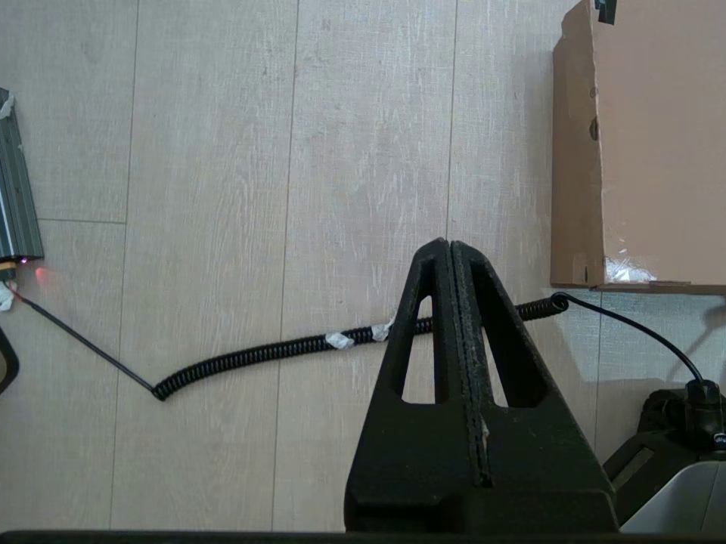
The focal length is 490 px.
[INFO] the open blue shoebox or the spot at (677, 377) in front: open blue shoebox not visible
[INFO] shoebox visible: yep
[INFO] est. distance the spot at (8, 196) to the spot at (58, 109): 13 centimetres
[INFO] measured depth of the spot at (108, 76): 67 centimetres
